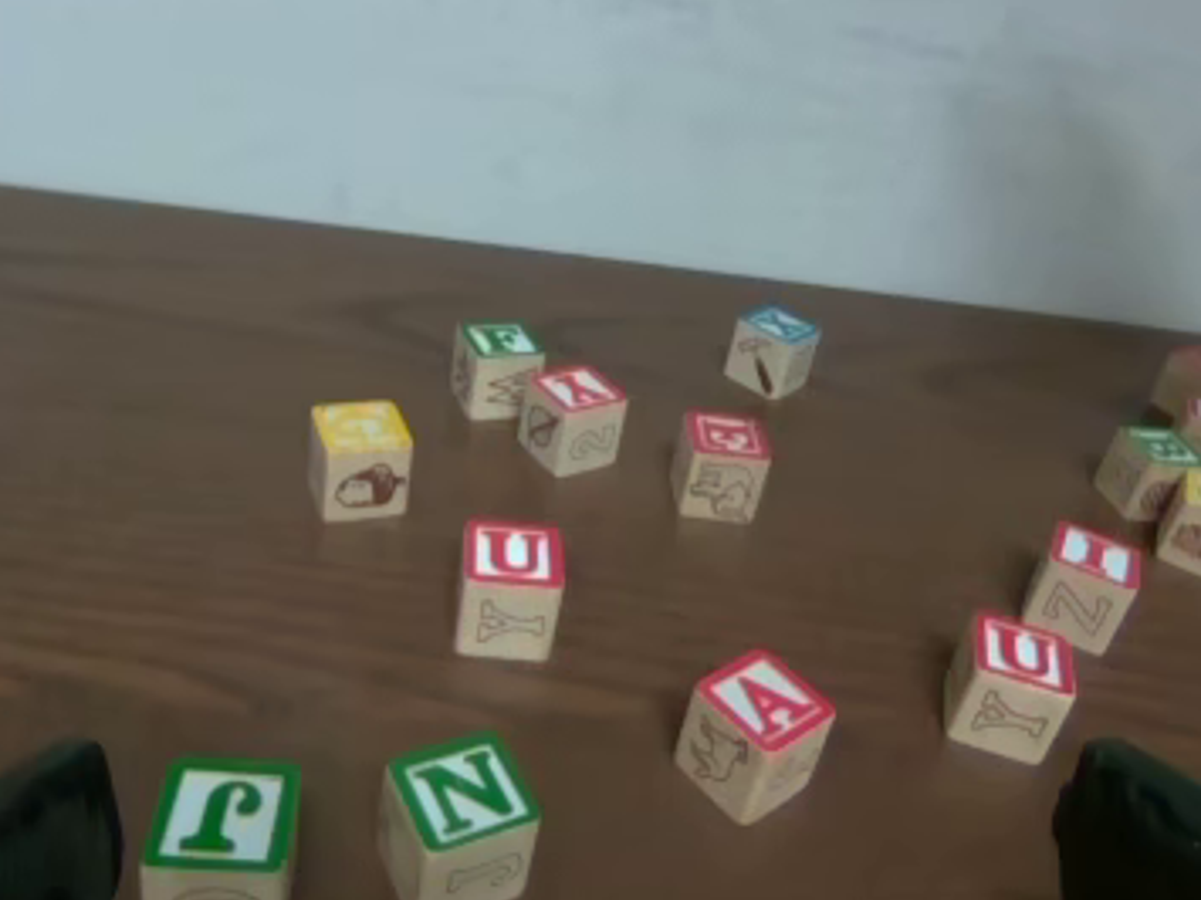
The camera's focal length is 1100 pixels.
If the two objects switched spots, which would shift left in the camera's view, the green-edged block near (x=228, y=800) or the green-lettered cube near (x=499, y=360)? the green-lettered cube
From the camera's view, the space between the green-lettered cube near (x=499, y=360) and the green-edged block near (x=228, y=800) lies on which side of the green-edged block near (x=228, y=800), left or right? right
Pushing a blind up over this picture from the bottom, which disappears first: the green-lettered cube near (x=499, y=360) or the green-edged block near (x=228, y=800)? the green-edged block
If a ripple spread out evenly in all directions from the camera, which object would it pass second, the green-lettered cube near (x=499, y=360) or the green-edged block near (x=228, y=800)? the green-lettered cube
